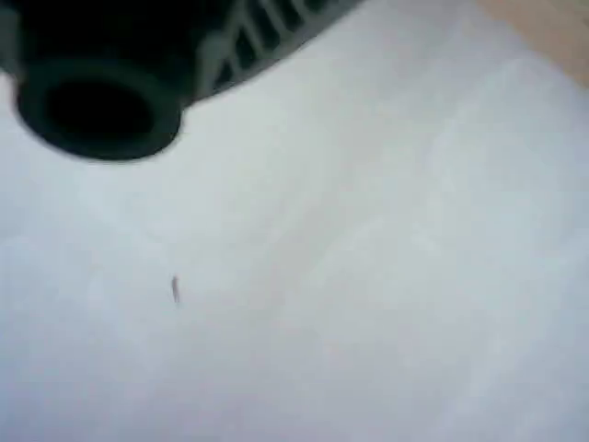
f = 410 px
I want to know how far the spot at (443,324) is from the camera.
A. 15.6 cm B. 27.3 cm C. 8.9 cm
B
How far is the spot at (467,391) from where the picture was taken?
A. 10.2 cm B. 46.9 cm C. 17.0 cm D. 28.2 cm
D
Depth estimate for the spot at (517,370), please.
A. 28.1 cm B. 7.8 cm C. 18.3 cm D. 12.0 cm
A
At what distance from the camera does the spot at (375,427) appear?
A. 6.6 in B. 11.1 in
B
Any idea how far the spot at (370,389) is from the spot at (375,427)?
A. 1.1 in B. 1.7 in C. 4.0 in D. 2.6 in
A
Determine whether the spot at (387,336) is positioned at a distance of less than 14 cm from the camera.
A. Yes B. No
B
